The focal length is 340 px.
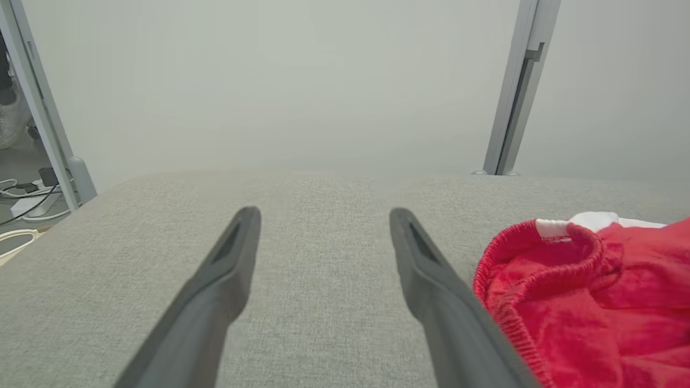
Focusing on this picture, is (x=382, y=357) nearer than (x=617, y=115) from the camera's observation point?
Yes

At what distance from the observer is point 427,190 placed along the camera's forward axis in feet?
1.323

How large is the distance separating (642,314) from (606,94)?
24.00 inches

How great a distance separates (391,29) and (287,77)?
0.221 metres

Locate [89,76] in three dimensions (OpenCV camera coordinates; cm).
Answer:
(-55.5, -25.5, 70.3)

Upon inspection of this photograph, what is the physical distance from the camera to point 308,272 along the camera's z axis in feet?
0.890

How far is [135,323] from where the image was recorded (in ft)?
0.753

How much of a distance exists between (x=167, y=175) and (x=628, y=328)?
20.81 inches

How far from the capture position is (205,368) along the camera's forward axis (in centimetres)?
6.5

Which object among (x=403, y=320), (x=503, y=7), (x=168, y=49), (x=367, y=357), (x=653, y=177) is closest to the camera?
(x=367, y=357)

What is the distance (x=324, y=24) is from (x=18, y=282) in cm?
58.5

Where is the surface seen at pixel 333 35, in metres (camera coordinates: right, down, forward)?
(-0.022, -0.300, 0.638)

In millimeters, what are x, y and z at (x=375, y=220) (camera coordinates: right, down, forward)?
(30, 27, 337)

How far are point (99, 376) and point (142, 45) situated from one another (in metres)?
0.676

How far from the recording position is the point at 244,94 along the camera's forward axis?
2.306 feet

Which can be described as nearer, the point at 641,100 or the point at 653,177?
the point at 641,100

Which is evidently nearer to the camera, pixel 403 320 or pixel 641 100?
pixel 403 320

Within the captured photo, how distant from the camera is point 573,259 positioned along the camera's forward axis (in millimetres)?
227

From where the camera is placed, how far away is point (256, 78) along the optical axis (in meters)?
0.684

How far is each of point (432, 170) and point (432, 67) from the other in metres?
0.220

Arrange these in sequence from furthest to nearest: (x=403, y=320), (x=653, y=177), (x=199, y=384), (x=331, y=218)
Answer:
1. (x=653, y=177)
2. (x=331, y=218)
3. (x=403, y=320)
4. (x=199, y=384)

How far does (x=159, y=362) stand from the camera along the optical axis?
6.0 centimetres

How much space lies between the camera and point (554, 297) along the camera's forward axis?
213 millimetres
